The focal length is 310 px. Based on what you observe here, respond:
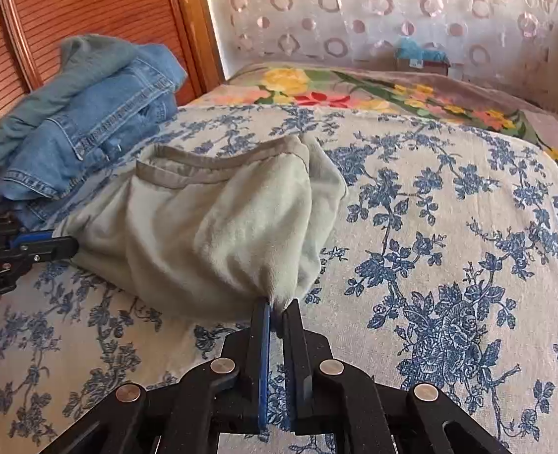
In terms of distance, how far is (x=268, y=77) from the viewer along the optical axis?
1.195m

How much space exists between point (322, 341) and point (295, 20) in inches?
84.79

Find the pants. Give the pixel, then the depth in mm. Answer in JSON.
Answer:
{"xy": [207, 226], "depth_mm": 143}

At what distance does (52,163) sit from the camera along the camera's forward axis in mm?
227

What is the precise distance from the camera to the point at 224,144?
31.9cm

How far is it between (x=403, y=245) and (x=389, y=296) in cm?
4.1

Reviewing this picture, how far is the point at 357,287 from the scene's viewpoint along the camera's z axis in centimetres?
17.4

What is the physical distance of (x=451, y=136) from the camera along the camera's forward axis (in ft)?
0.896

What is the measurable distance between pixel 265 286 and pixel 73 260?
192mm

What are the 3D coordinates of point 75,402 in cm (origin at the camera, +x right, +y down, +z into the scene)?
(-12.7, 11.0, 13.6)

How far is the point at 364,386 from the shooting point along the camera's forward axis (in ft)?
0.226

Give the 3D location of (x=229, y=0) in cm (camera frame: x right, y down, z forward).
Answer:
(-34.5, -163.0, 173.8)

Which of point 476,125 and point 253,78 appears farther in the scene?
point 253,78

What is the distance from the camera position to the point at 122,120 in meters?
0.279

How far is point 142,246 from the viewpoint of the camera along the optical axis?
159 millimetres

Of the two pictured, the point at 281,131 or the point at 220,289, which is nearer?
the point at 220,289

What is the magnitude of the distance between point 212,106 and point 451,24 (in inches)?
70.21

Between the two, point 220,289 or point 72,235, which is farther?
point 72,235
